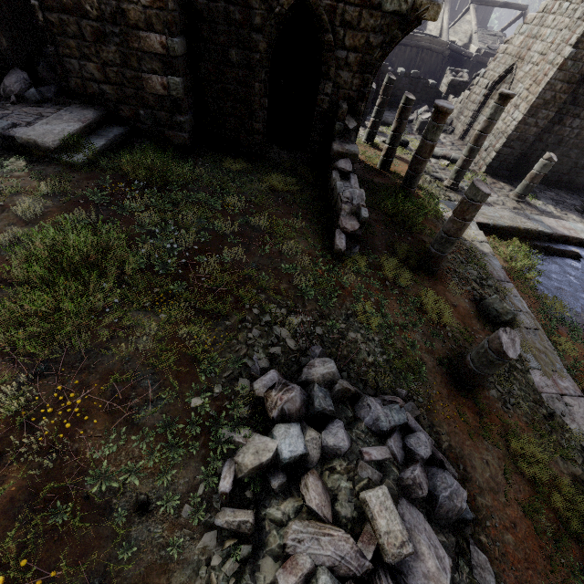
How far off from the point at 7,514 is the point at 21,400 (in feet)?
3.28

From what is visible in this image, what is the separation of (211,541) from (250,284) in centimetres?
370

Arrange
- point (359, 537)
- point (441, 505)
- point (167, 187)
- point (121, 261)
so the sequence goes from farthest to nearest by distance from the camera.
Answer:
point (167, 187), point (121, 261), point (441, 505), point (359, 537)

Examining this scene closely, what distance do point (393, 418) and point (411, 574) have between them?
1.79 m

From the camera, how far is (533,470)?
16.5ft

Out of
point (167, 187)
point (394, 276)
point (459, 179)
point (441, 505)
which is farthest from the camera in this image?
point (459, 179)

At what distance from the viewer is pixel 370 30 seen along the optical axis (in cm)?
720

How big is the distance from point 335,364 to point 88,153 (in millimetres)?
7435

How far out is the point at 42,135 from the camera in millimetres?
6574

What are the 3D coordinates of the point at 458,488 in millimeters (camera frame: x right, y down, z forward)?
(2339, 2762, 4102)

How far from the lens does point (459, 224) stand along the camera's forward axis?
7.14 metres

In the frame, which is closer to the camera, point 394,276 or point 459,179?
point 394,276

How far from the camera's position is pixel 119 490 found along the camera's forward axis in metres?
3.05

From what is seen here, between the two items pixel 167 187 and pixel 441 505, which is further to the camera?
pixel 167 187

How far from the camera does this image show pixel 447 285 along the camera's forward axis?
8.23 metres

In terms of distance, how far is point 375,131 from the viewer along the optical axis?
1534 centimetres

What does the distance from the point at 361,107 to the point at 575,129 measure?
1350 cm

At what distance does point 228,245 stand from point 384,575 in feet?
17.9

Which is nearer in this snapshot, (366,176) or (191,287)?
(191,287)

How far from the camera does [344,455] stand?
12.8ft

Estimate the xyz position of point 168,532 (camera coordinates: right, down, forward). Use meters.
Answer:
(-1.28, 2.49, 3.02)

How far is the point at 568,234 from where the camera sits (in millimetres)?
11875

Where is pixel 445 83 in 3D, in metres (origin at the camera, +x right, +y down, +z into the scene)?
(11.20, -15.18, 21.27)
